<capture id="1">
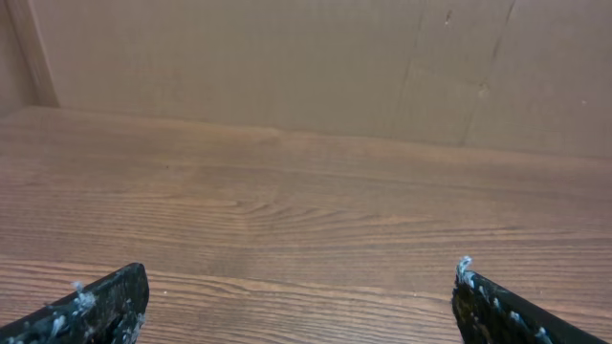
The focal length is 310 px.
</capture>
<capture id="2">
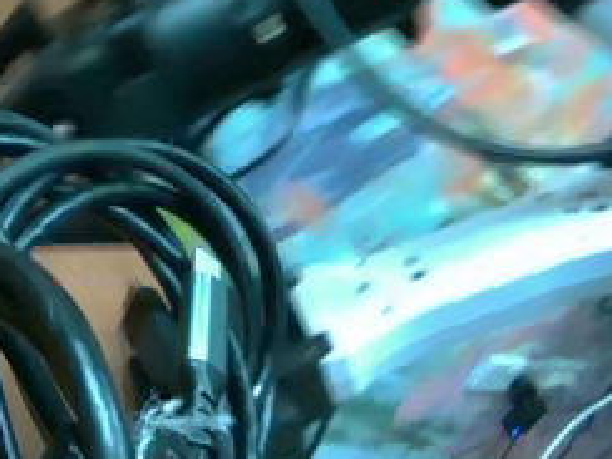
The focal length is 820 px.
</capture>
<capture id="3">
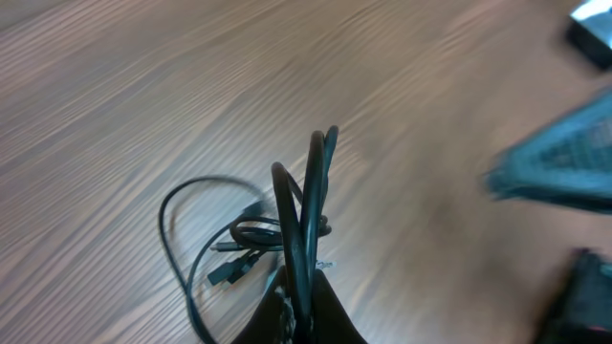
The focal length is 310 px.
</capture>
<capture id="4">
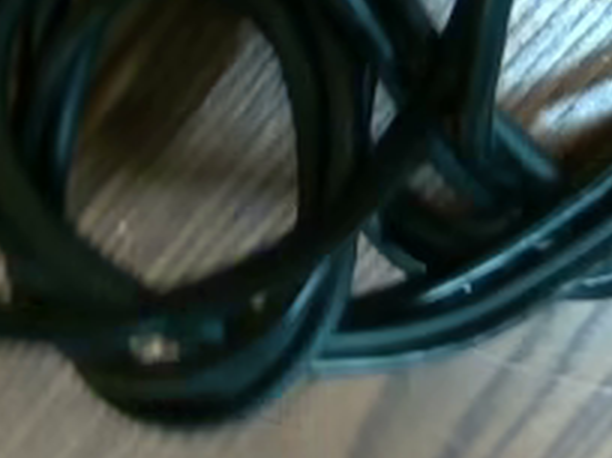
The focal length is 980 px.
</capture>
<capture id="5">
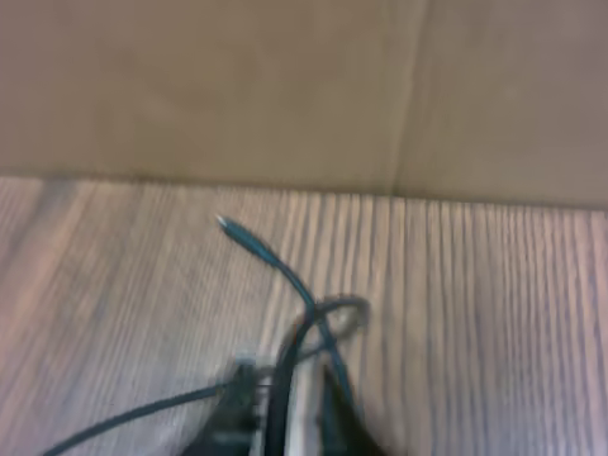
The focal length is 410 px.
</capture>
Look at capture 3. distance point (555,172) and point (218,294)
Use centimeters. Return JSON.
{"result_cm": 31.4}

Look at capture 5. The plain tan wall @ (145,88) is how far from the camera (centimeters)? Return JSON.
{"result_cm": 17.0}

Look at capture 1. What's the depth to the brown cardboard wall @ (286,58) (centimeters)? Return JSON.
{"result_cm": 55.9}

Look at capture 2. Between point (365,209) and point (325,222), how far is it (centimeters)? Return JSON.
{"result_cm": 6.3}

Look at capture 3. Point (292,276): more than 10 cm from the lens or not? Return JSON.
{"result": false}

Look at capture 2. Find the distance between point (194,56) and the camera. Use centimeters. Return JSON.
{"result_cm": 28.0}

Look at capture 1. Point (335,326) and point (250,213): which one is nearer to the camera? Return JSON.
{"result": "point (335,326)"}

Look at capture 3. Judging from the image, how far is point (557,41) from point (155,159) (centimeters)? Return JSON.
{"result_cm": 72.9}

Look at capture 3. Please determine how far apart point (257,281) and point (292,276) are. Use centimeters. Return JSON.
{"result_cm": 29.0}

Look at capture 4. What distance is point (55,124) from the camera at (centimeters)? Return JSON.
{"result_cm": 12.8}

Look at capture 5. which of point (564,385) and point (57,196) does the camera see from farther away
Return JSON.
{"result": "point (57,196)"}

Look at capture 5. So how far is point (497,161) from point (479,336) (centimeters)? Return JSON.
{"result_cm": 8.2}

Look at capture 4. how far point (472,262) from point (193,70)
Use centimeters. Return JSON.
{"result_cm": 4.9}

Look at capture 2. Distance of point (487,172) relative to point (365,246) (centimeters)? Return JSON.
{"result_cm": 21.4}

